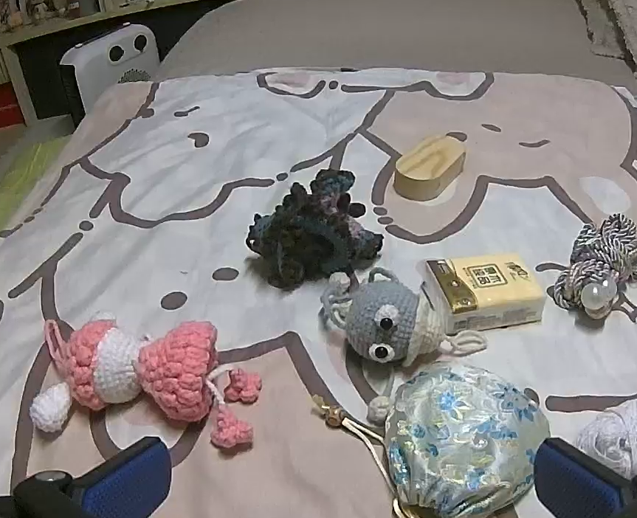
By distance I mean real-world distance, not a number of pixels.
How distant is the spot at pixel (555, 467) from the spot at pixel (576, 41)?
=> 949 millimeters
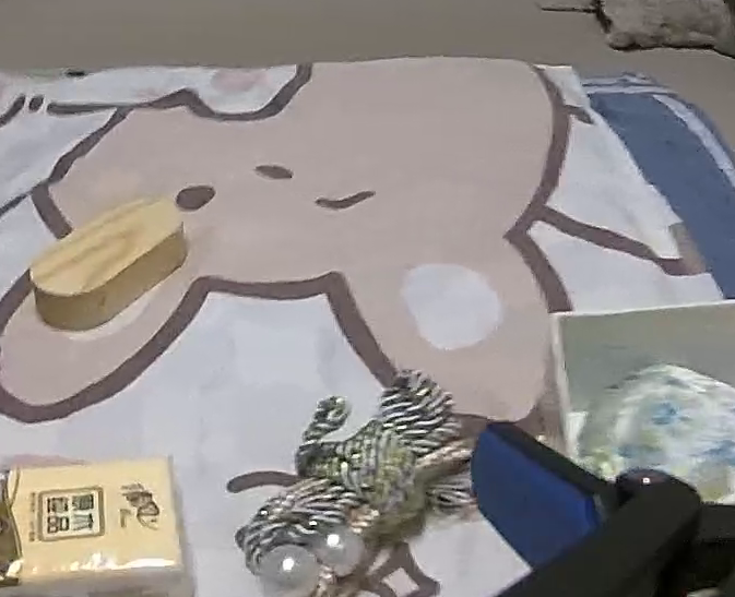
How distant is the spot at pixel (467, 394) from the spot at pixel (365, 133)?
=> 226 millimeters
